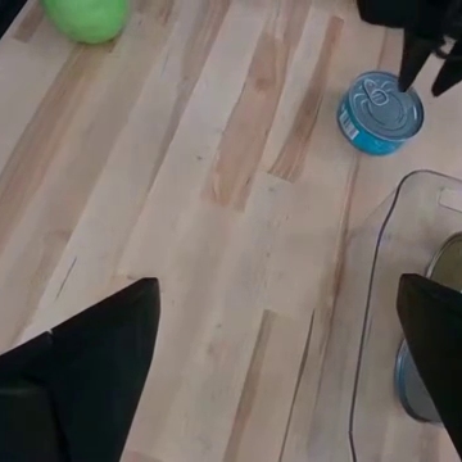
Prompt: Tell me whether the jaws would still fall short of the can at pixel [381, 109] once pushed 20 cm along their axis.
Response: yes

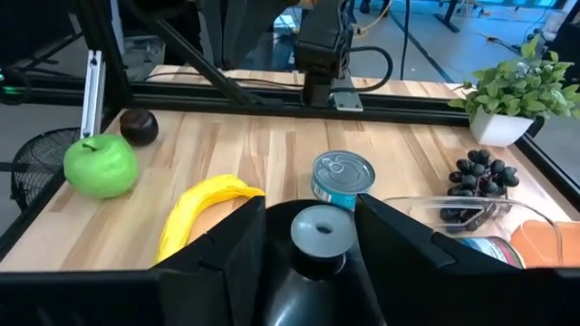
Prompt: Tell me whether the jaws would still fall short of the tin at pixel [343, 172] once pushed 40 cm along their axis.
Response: no

